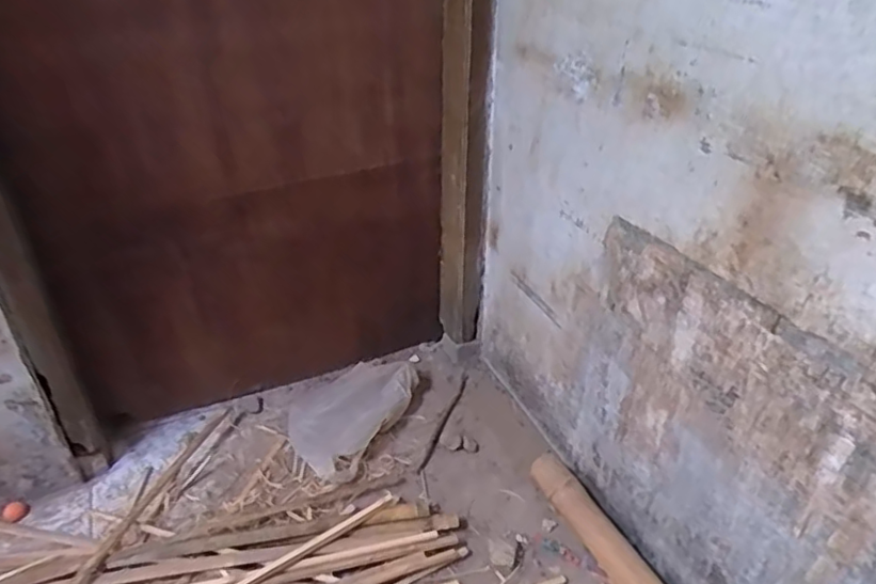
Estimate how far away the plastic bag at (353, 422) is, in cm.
142.9
